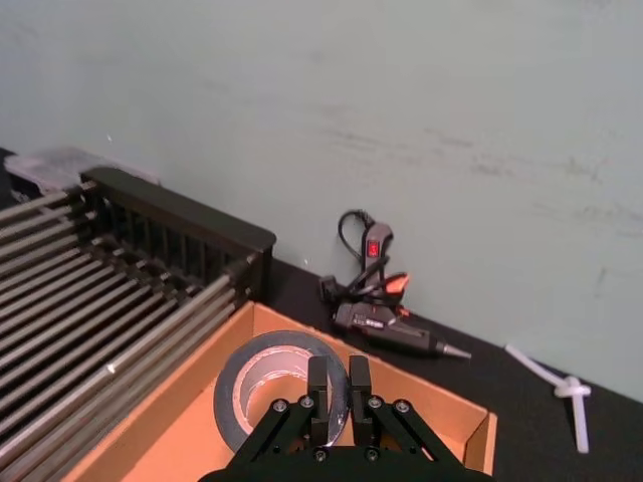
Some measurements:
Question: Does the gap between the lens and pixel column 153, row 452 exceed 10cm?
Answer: yes

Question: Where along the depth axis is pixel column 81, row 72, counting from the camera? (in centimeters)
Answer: 47.2cm

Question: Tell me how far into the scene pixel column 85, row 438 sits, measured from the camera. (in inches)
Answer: 8.4in

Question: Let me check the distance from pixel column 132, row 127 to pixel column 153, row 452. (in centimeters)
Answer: 37.5cm

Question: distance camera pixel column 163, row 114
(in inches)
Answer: 17.4in

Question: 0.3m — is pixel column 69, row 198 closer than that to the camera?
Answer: no

